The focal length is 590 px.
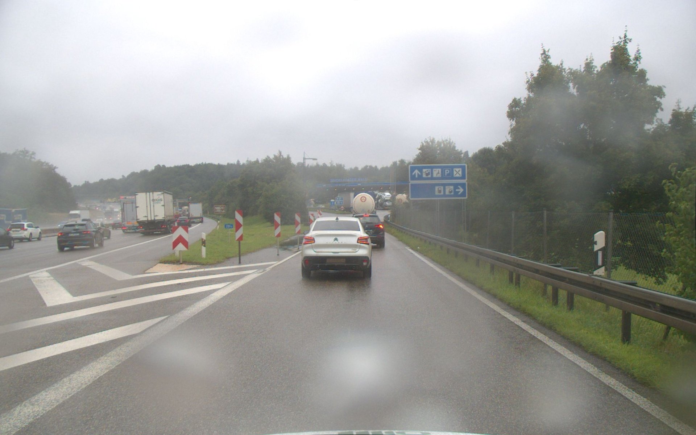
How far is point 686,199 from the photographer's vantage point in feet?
23.0

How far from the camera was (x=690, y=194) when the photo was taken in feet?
22.3

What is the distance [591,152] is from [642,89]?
2910mm

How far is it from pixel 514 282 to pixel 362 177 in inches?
1636

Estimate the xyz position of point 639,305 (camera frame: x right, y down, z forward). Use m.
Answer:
(3.58, 1.09, 7.34)

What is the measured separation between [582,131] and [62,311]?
15787 mm

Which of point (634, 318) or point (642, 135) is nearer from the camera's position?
point (634, 318)

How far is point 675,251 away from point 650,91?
55.0 ft

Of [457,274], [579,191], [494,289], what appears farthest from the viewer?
[579,191]

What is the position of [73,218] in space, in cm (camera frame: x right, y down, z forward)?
(-1423, 23, 2968)

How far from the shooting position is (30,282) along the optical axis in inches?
574

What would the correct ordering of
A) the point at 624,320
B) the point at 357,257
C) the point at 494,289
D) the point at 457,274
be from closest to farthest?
the point at 624,320 → the point at 494,289 → the point at 357,257 → the point at 457,274

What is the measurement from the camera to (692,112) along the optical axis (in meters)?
18.0

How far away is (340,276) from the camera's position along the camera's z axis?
1369cm

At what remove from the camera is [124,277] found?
1489cm

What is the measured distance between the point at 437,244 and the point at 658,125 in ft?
37.1

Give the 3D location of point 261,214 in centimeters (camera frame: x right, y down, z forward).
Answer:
(-316, 3, 2020)

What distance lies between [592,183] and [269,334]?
1415 centimetres

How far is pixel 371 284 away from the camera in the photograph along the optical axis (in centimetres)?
1368

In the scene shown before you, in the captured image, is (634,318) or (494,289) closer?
(634,318)

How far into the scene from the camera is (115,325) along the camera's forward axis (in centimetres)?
791

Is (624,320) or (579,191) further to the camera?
(579,191)

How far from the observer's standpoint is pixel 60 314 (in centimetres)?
921
